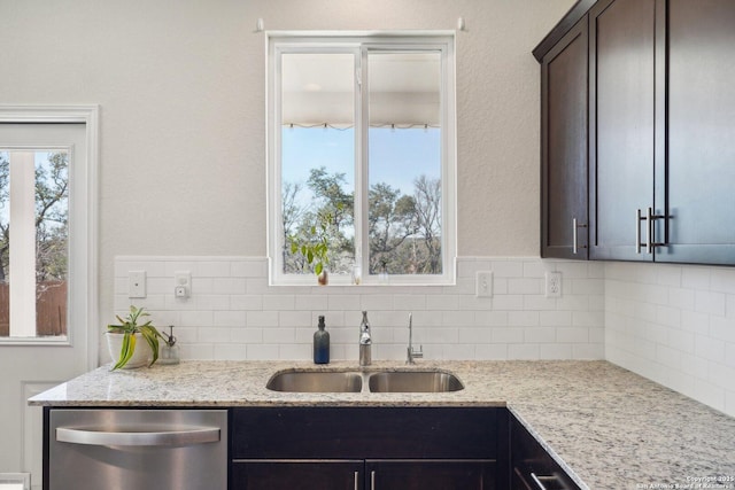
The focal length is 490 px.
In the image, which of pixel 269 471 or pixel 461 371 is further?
pixel 461 371

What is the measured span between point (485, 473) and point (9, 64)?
2.76 meters

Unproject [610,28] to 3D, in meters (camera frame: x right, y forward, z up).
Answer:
(0.83, 1.67, 0.74)

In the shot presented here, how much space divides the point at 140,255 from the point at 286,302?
0.74 m

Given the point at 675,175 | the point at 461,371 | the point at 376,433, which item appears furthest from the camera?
the point at 461,371

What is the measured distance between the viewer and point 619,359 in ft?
7.25

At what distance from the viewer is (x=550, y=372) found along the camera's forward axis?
2.10m

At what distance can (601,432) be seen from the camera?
1.38 m

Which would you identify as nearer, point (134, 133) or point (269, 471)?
point (269, 471)

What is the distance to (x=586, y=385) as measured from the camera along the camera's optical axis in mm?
1895

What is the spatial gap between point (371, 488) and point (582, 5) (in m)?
1.90

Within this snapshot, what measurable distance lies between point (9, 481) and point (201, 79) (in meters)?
2.14

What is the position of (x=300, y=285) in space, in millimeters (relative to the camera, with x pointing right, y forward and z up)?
(-326, 2379, -195)

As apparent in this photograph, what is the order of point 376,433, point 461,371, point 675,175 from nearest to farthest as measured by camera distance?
1. point 675,175
2. point 376,433
3. point 461,371

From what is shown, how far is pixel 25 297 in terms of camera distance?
2434 mm

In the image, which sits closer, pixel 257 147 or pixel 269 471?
pixel 269 471

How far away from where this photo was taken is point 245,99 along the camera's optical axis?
92.9 inches

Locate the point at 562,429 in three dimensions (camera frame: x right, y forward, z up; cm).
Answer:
(55, 140, -53)

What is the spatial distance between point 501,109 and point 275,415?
1702mm

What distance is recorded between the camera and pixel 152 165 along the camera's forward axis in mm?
2348

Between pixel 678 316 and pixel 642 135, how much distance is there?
0.75 m

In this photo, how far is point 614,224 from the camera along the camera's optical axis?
1.63 meters

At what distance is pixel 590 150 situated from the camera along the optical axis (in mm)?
1807
